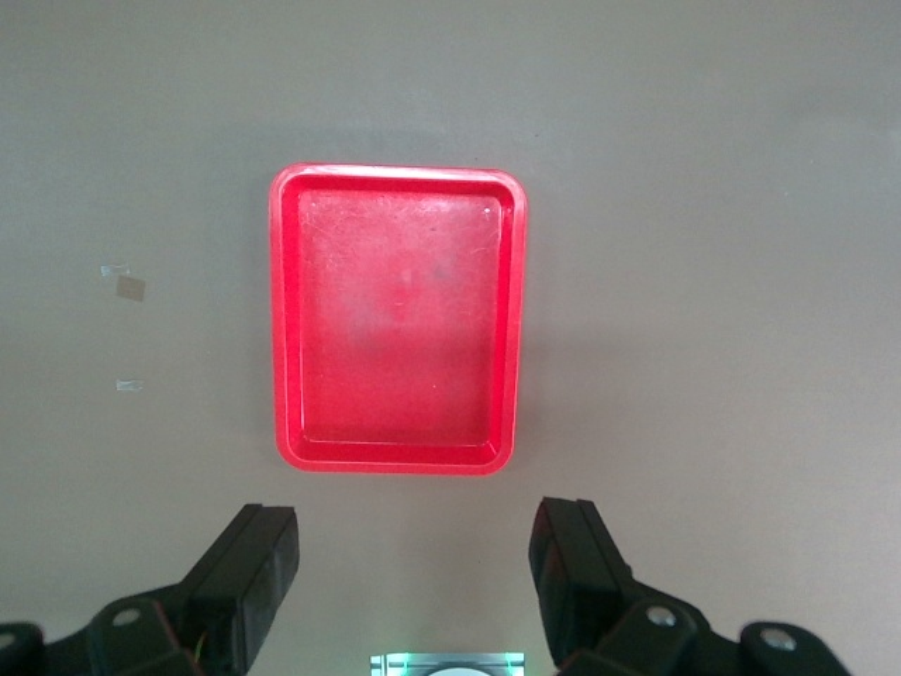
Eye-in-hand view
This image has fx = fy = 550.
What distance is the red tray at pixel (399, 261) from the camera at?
approx. 0.595 metres
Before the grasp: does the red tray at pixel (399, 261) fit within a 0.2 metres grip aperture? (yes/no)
no
